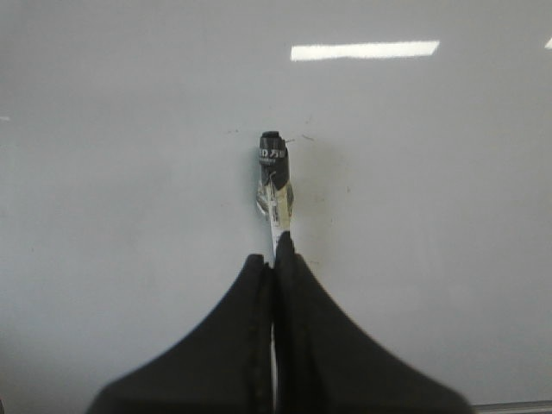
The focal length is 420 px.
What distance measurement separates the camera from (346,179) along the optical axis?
342 millimetres

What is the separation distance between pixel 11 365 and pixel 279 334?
1.264 feet

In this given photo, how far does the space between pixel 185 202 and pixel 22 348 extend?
0.20m

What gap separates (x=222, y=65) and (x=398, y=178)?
0.540 ft

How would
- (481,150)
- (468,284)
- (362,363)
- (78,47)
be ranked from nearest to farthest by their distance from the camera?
1. (362,363)
2. (78,47)
3. (481,150)
4. (468,284)

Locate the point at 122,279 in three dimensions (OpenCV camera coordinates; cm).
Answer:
(-13.1, 7.7, 36.1)

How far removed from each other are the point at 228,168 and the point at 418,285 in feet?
0.63

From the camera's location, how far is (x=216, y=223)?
0.35 m

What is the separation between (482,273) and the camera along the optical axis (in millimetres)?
366

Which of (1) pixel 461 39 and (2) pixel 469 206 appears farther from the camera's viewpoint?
(2) pixel 469 206

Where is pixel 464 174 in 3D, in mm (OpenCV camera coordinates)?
(151, -11, 343)

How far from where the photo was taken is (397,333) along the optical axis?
14.99 inches

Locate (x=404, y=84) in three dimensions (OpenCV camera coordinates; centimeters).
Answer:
(9.7, -7.9, 32.3)

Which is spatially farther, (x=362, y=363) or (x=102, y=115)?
(x=102, y=115)

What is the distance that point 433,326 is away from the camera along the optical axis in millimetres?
379

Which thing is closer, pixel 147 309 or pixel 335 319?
pixel 335 319

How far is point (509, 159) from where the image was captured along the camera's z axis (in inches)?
13.38

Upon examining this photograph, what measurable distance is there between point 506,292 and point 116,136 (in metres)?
0.35

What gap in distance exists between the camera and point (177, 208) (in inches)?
13.59

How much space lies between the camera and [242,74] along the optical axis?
319 millimetres

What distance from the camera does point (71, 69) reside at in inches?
12.44

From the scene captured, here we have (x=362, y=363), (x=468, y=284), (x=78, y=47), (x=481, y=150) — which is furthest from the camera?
(x=468, y=284)

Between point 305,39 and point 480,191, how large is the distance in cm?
18.6
